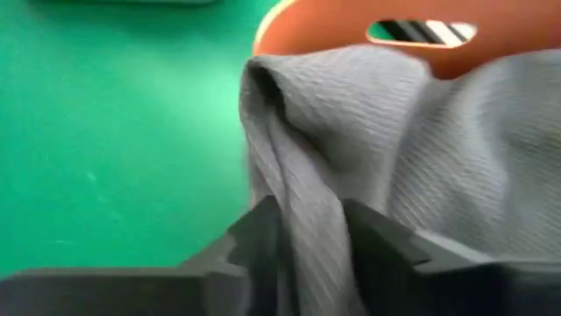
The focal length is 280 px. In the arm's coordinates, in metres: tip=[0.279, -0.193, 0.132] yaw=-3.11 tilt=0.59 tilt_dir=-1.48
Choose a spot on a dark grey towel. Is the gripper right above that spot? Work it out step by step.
Dark grey towel: at (421, 167)
Where the gripper would land: (311, 207)
Error right in the image ~ 0.047 m
Error up in the image ~ 0.017 m
Image right, in the arm's axes = (cos(yaw), sin(yaw)) = (cos(-3.11), sin(-3.11)) = (-1.000, -0.032)
Image up, in the arm's axes = (-sin(yaw), cos(yaw)) = (0.032, -1.000)
Move = error right * image right + error up * image up = 0.047 * (-1.000, -0.032) + 0.017 * (0.032, -1.000) = (-0.046, -0.019) m
Target = tip + move = (0.279, -0.193) + (-0.046, -0.019) = (0.233, -0.212) m
Distance to move = sqrt((-0.046)**2 + (-0.019)**2) = 0.050 m
Lined up (within 0.02 m)? 0.050 >= 0.02, so no
